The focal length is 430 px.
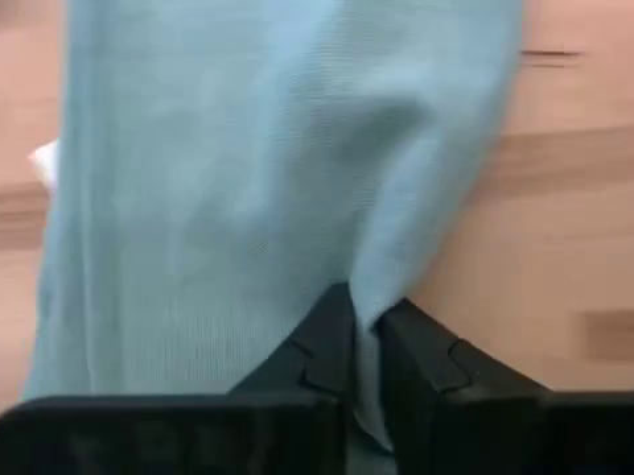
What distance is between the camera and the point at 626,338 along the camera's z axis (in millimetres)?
96

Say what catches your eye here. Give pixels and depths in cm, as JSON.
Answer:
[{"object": "cloth", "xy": [267, 173], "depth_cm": 10.4}]

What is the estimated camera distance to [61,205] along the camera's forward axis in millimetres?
113

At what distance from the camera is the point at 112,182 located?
0.11m

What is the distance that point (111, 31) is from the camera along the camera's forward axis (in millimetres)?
113

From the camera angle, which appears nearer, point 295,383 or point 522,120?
point 295,383

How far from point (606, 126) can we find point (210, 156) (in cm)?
9.4

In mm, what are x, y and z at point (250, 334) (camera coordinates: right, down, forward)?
(-16, 23, 105)

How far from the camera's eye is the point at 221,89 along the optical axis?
0.11 meters

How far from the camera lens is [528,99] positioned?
0.10 m

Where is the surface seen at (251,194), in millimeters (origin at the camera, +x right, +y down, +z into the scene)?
(-16, -10, 105)

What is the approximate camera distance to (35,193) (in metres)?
0.12

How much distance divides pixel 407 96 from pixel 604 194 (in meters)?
0.05

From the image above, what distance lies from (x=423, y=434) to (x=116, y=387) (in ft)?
0.26

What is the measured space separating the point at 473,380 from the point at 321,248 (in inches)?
1.98

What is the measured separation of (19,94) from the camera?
0.12 metres

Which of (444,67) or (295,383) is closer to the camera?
(295,383)
